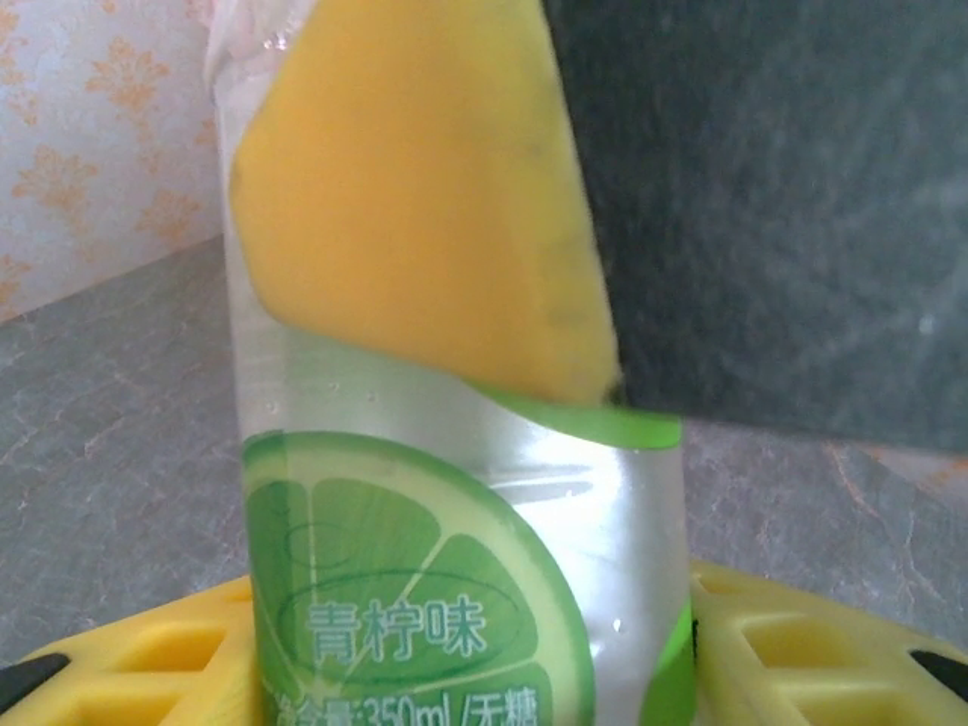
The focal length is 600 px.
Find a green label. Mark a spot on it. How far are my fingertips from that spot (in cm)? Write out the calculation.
Where the fingertips would meet: at (484, 584), depth ~ 9.4 cm
Green label: at (415, 605), depth ~ 5.8 cm
Forward = object depth - fingertip depth = 5.8 - 9.4 = -3.6 cm
Right of the fingertips ~ -0.7 cm
Down from the fingertips ~ -1.1 cm
Straight-line distance = sqrt(forward**2 + right**2 + down**2) = sqrt((-3.6)**2 + (-0.7)**2 + (-1.1)**2) = 3.8 cm
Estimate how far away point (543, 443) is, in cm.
6.0
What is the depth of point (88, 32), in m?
0.407
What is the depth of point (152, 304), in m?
0.509
